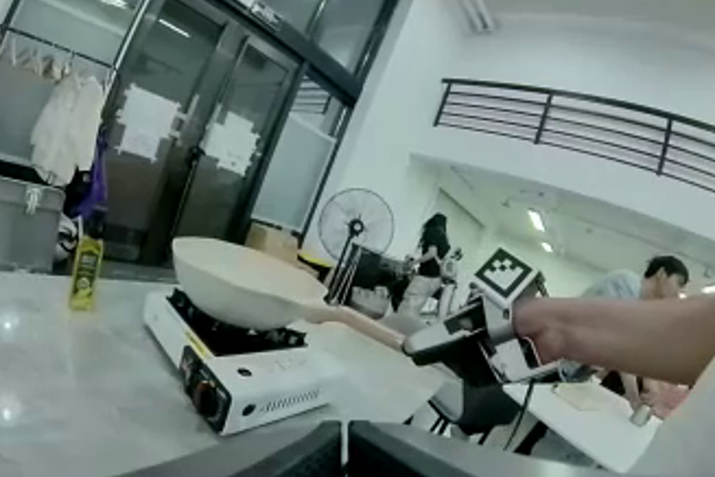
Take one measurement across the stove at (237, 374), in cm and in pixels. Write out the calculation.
Actual size ≈ 29.7 cm
Endpoints: (161, 348), (323, 404)
Size in pixels = √((323 - 161)² + (404 - 348)²) = 171 px
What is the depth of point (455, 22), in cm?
428.8
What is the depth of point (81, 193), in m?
1.925
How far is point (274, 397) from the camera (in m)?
0.469
